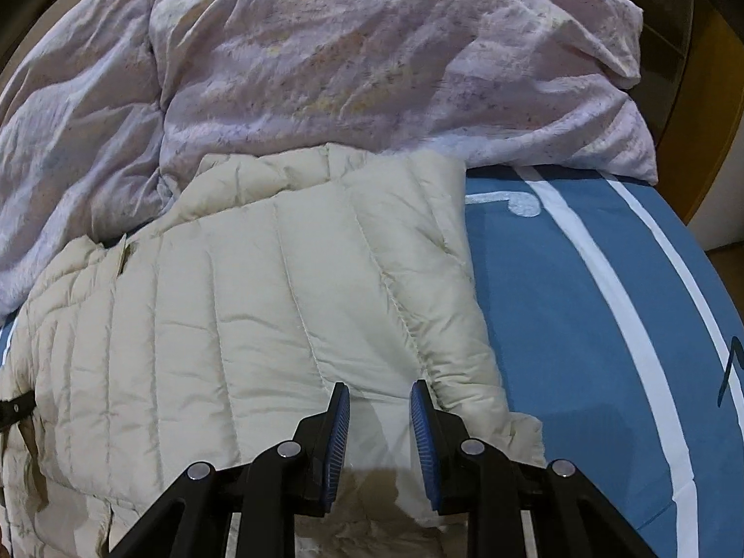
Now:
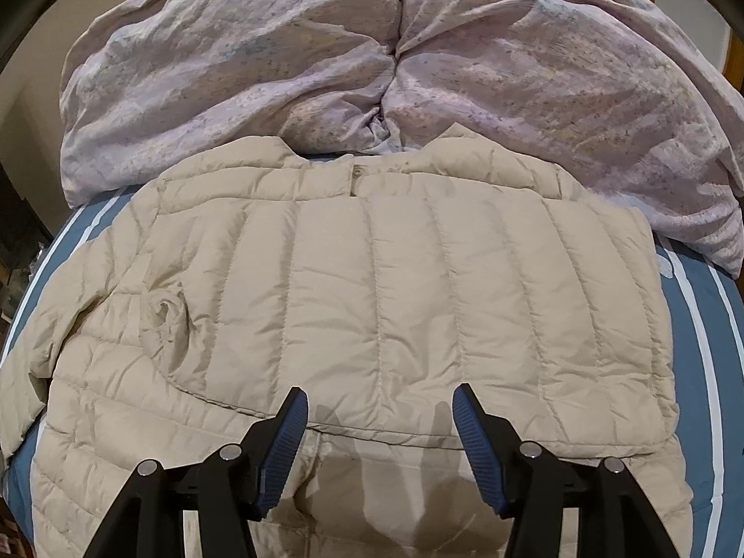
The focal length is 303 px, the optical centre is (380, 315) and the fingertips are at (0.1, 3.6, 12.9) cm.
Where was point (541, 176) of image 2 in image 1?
[299, 169]
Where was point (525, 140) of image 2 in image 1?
[279, 135]
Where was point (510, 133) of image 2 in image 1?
[260, 136]
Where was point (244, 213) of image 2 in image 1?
[55, 325]
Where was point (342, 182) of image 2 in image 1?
[115, 268]
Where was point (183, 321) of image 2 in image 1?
[40, 428]
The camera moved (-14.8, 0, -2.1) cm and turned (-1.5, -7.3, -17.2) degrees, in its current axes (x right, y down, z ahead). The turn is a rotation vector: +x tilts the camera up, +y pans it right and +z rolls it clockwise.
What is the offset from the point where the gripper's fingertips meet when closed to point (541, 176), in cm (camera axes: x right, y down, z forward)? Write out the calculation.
In image 1: (299, 169)
Lens distortion: too large to triangulate
Estimated depth ≈ 23.0 cm
Right of the camera ≈ 14.9 cm
Down from the camera ≈ -12.8 cm
From the fingertips = (right, down, depth) - fingertips = (14.9, -12.8, 23.0) - (0.1, 3.6, 12.9) = (14.8, -16.4, 10.1) cm
If I closed now, would that point be between the fingertips? no
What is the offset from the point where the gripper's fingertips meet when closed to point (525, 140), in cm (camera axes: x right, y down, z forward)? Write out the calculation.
In image 1: (279, 135)
Lens distortion: too large to triangulate
Estimated depth ≈ 23.2 cm
Right of the camera ≈ 13.9 cm
Down from the camera ≈ -16.8 cm
From the fingertips = (right, down, depth) - fingertips = (13.9, -16.8, 23.2) - (0.1, 3.6, 12.9) = (13.8, -20.4, 10.3) cm
If I closed now, would that point be between the fingertips? no
